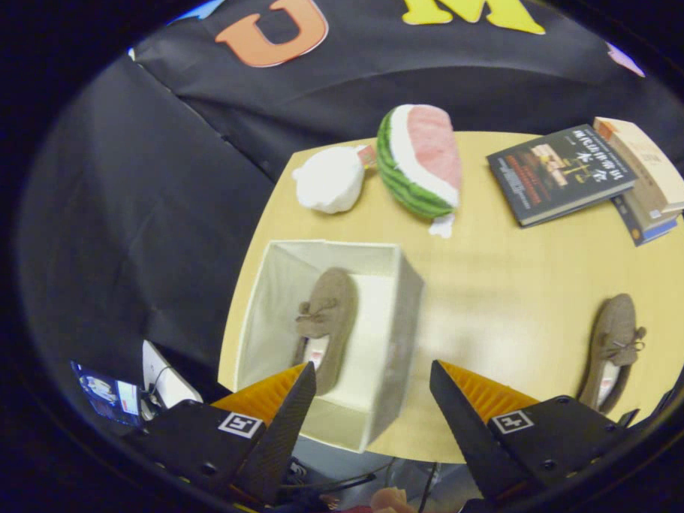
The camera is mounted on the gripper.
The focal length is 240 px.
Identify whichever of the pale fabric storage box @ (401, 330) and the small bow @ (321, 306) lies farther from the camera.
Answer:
The small bow.
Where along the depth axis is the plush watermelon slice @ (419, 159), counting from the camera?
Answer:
About 33.7 centimetres.
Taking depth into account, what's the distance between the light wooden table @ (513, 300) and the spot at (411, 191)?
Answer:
About 25.3 centimetres.
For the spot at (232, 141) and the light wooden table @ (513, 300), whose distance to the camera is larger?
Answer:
The spot at (232, 141).
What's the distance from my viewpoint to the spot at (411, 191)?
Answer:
About 34.8 centimetres.
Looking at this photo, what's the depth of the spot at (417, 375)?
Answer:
About 31.5 centimetres.
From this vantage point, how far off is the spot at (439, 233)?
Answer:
About 39.9 centimetres.
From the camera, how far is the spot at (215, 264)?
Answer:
About 92.0 centimetres.
